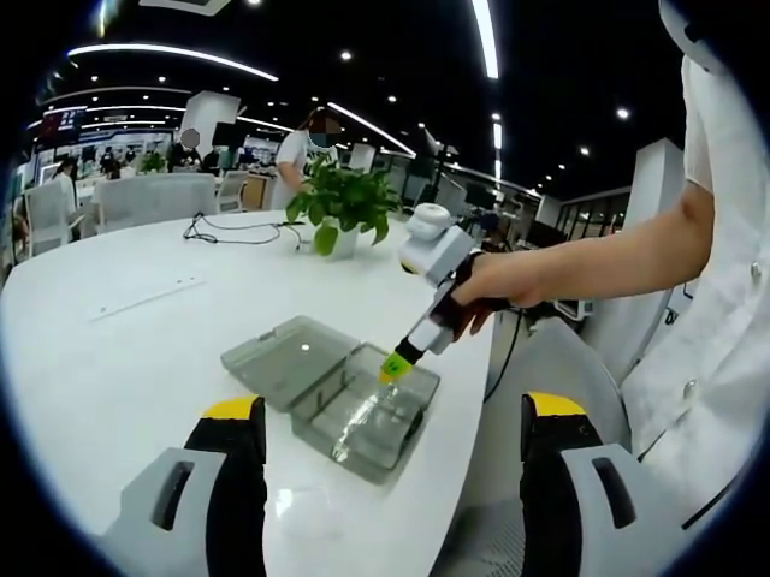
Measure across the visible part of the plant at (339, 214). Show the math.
True size ~ 26.8 cm
Opposite edges: (318, 253), (364, 173)
Apparent size = sqrt((364 - 318)**2 + (253 - 173)**2) = 92 px
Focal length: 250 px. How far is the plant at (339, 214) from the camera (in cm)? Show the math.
Depth = focal length * true size / apparent size = 250 * 26.8 / 92 = 72.8 cm
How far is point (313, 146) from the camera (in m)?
1.399
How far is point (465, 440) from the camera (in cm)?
27.3
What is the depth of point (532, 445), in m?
0.064
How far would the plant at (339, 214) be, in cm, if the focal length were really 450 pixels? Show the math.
Depth = focal length * true size / apparent size = 450 * 26.8 / 92 = 131.1 cm
